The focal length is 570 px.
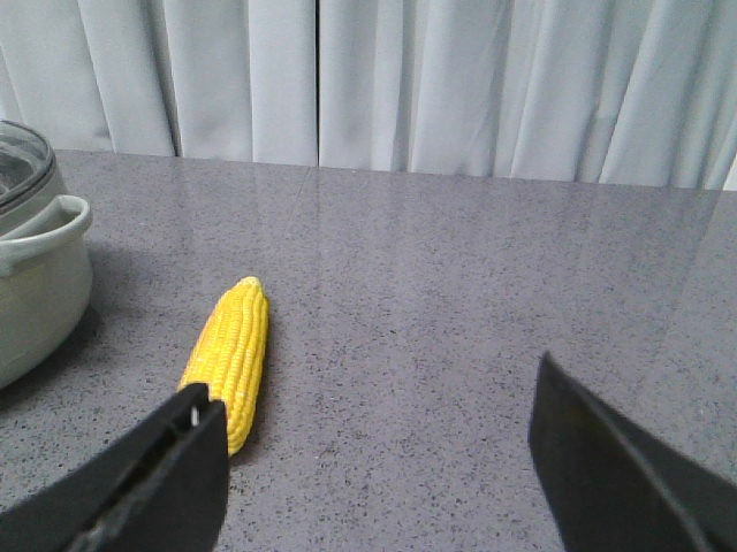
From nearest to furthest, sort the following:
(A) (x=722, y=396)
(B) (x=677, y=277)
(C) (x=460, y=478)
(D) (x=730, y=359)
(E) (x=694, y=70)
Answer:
1. (C) (x=460, y=478)
2. (A) (x=722, y=396)
3. (D) (x=730, y=359)
4. (B) (x=677, y=277)
5. (E) (x=694, y=70)

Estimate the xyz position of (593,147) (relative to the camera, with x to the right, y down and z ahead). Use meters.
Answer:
(0.306, -0.154, 0.763)

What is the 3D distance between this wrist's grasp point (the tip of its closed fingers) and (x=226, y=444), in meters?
0.032

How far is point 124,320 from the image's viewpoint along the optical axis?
0.479 m

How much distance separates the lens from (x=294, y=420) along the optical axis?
39.3 cm

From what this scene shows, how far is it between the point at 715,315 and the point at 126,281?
54.5 centimetres

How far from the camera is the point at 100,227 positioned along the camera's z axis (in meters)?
0.613

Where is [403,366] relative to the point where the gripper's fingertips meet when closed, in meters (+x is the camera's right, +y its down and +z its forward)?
(0.027, 0.050, 0.330)

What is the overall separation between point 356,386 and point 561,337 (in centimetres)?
18.8

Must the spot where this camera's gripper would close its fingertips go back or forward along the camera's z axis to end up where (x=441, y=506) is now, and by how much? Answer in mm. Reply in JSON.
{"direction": "forward", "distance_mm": 224}

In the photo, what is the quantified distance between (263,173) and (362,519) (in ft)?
1.730

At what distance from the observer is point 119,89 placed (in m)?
0.734

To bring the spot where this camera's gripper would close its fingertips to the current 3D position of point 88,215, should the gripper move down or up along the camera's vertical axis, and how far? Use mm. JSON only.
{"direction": "up", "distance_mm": 63}

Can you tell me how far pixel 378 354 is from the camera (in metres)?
0.455

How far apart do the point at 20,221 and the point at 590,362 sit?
16.75 inches

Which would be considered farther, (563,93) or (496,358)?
(563,93)

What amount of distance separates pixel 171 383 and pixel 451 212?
39.6cm

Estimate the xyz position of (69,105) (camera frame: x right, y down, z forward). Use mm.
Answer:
(-391, -208, 757)

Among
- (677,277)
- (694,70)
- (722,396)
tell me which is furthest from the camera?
(694,70)

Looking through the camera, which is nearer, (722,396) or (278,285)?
(722,396)

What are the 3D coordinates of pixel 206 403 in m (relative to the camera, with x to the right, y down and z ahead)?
(-0.029, 0.026, 0.104)

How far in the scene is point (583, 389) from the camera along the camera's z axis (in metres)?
0.103

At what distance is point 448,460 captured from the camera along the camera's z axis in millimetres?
369

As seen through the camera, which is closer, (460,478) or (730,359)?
(460,478)

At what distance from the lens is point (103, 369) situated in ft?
1.402

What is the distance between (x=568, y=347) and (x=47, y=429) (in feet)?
1.290

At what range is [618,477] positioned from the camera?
0.080 m
